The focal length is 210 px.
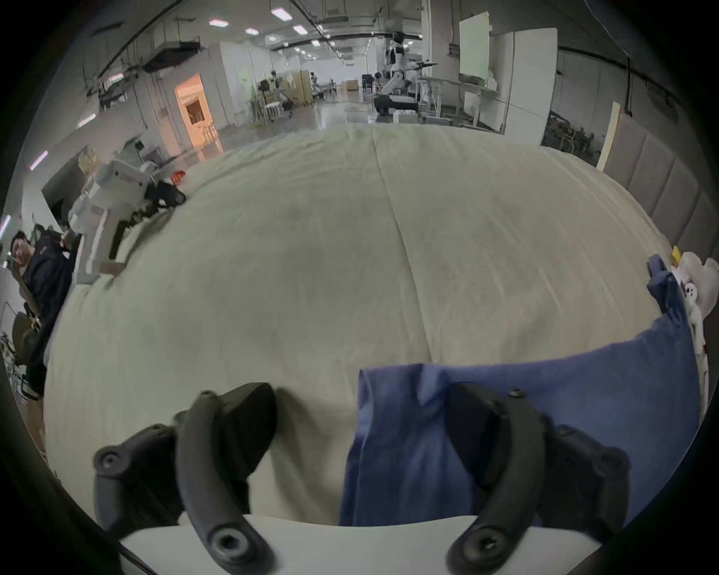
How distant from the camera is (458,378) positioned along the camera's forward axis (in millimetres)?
96

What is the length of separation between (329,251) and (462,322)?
0.10 meters

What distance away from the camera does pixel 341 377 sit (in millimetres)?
100

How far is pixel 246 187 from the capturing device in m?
0.25

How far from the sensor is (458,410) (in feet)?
0.26

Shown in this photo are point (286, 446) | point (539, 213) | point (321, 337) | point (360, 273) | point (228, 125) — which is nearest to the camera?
point (286, 446)

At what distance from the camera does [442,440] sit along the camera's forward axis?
80 mm

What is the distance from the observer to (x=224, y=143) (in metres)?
3.31

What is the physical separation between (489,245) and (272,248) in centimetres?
17.6

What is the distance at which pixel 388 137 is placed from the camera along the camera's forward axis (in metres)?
0.33

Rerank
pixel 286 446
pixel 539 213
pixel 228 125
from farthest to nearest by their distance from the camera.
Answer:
pixel 228 125 → pixel 539 213 → pixel 286 446

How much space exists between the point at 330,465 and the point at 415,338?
0.08m

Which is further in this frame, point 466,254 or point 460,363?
point 466,254

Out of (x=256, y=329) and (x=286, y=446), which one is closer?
(x=286, y=446)

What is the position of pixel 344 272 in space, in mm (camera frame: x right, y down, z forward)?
(-10, -10, 141)

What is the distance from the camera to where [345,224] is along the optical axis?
17.2 cm

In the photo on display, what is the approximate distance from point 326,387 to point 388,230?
12.3cm

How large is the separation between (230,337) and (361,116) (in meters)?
4.02

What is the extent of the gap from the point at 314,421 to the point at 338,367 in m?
0.03

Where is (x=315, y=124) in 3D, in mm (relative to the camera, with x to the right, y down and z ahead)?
(-760, -2828, 2900)

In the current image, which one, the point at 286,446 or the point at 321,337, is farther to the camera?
the point at 321,337

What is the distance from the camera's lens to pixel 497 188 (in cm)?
20.5

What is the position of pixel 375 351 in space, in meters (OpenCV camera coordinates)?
(0.008, 0.033, 0.107)
